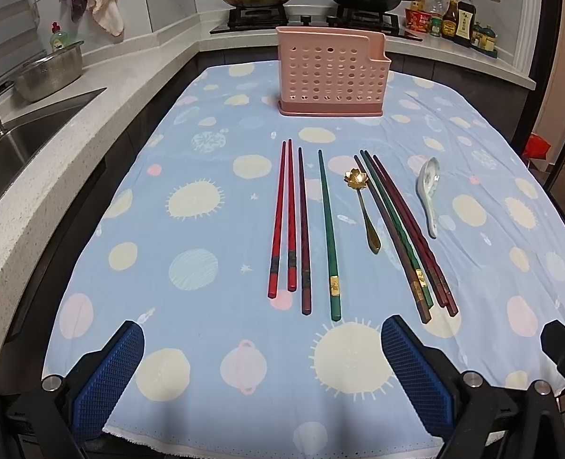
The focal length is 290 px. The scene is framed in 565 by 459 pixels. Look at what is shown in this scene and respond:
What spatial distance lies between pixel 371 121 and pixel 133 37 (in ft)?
2.687

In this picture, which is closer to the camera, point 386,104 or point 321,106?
point 321,106

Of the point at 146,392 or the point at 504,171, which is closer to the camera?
the point at 146,392

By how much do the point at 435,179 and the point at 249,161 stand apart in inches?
9.78

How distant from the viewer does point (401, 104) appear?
1.682 ft

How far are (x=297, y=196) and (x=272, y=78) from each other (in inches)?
15.10

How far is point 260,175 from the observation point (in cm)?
35.0

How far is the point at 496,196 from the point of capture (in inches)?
13.10

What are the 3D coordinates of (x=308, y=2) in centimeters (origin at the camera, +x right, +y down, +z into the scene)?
(15.1, -109.3, 108.5)

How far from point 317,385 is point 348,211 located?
184mm

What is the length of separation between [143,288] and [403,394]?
0.239m

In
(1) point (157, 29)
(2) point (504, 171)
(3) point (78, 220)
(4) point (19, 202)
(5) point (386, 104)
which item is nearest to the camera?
(4) point (19, 202)

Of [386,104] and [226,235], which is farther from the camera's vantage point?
[386,104]

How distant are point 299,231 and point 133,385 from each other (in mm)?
209

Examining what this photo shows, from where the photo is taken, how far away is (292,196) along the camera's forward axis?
32.2 cm

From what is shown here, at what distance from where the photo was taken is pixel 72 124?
372 mm

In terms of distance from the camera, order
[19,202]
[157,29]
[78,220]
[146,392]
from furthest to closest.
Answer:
[157,29], [78,220], [19,202], [146,392]

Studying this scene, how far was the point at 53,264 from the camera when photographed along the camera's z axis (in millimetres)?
256

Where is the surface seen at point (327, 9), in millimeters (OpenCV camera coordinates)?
(237, -1054, 1093)

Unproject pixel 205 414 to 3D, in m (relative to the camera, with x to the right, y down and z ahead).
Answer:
(-0.053, 0.133, 0.172)

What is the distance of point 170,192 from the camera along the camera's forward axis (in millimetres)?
332

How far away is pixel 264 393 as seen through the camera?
18.5cm

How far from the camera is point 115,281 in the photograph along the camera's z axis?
246 millimetres
